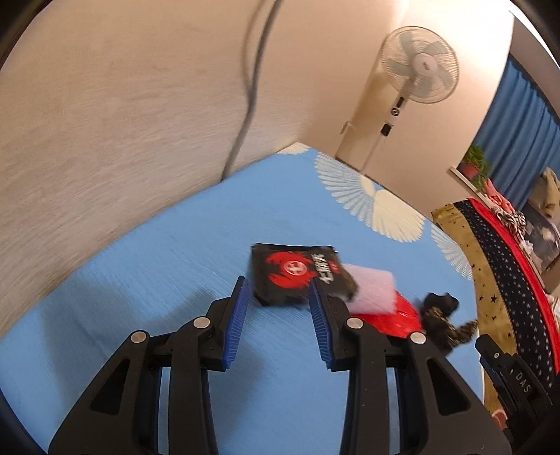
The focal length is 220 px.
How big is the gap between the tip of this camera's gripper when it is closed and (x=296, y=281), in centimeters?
4.2

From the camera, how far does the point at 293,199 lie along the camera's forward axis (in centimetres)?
28.8

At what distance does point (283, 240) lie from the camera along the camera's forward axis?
0.224 metres

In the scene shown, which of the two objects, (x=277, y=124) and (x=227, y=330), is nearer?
(x=227, y=330)

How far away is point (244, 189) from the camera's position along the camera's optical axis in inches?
10.21

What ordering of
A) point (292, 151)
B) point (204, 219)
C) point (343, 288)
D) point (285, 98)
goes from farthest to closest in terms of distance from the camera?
1. point (292, 151)
2. point (285, 98)
3. point (204, 219)
4. point (343, 288)

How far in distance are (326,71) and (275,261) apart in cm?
40.5

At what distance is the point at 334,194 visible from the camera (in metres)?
0.350

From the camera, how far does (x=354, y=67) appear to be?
511 millimetres

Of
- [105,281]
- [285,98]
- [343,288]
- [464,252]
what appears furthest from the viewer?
[464,252]

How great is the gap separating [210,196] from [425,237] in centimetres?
39.4

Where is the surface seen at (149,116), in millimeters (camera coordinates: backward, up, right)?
(-118, 80, -93)

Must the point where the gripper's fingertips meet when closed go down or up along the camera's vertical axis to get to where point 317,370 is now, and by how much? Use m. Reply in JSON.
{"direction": "down", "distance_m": 0.071}

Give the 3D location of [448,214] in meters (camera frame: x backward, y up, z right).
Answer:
(-0.846, 0.071, 0.847)

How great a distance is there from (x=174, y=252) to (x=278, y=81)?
0.240m

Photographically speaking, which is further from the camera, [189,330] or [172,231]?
[172,231]

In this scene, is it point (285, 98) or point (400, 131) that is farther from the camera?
point (400, 131)

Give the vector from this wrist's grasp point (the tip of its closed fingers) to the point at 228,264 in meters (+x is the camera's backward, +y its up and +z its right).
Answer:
(-0.047, 0.005, -0.043)

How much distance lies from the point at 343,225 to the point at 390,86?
1.298 meters

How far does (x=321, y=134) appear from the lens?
666 mm

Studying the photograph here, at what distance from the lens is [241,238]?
0.204 meters

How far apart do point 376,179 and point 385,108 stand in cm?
49.7

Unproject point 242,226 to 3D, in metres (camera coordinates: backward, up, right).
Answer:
(-0.215, 0.002, -0.038)

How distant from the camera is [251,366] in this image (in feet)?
0.402

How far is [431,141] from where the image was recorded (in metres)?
1.063

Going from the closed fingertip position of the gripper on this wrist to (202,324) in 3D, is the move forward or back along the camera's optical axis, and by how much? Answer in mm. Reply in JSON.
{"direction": "back", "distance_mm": 56}

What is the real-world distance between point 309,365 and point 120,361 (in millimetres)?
129
